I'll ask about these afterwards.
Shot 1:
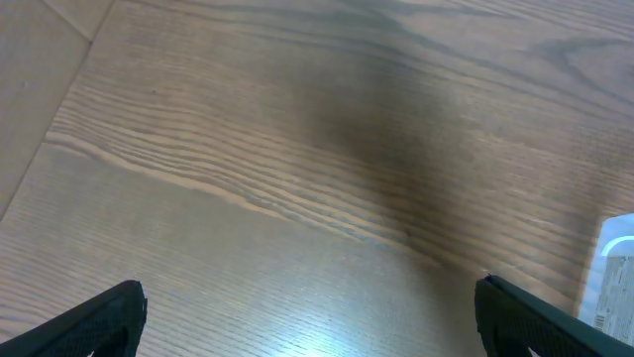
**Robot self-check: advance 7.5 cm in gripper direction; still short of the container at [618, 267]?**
Yep

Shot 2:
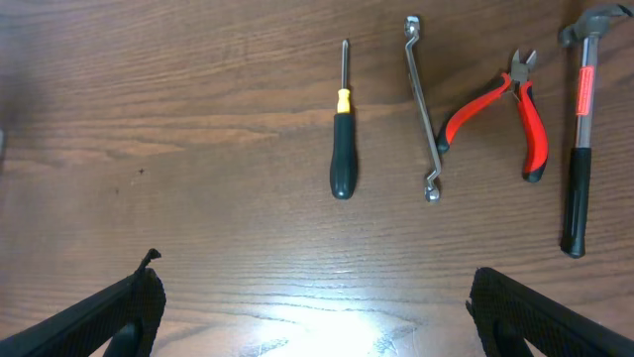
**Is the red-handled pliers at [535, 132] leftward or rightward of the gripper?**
Right

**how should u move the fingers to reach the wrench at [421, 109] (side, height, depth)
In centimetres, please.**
Right 9.2 cm, up 0.9 cm, forward 20.7 cm

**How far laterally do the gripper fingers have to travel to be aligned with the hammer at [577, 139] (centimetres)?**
Right 19.4 cm

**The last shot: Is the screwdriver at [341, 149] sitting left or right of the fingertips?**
Right

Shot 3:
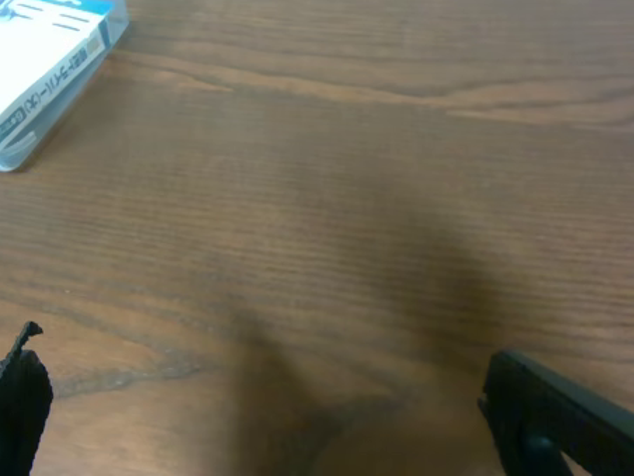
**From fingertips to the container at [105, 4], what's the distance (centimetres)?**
Around 31.4 cm

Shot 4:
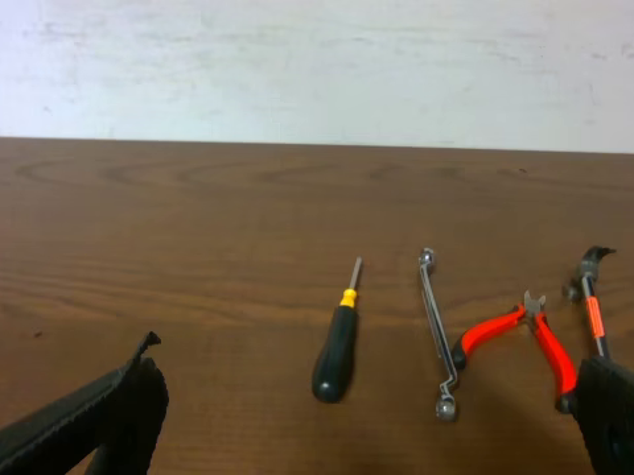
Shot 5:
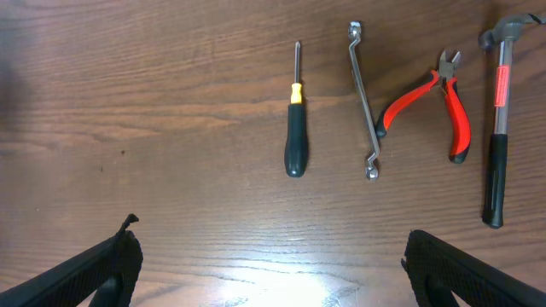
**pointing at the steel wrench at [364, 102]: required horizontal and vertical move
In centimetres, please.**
Right 9.4 cm, up 0.0 cm

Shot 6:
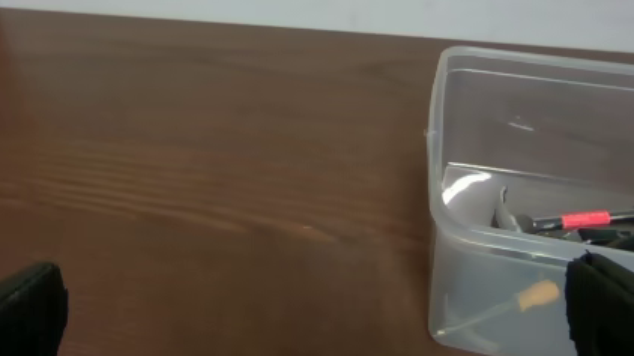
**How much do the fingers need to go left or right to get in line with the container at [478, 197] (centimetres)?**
Right 11.0 cm

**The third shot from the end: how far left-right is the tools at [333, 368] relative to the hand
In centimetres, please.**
Left 2.2 cm

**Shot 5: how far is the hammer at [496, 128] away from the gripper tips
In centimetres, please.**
Around 24.9 cm

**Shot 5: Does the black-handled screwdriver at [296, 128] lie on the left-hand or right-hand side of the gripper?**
Right

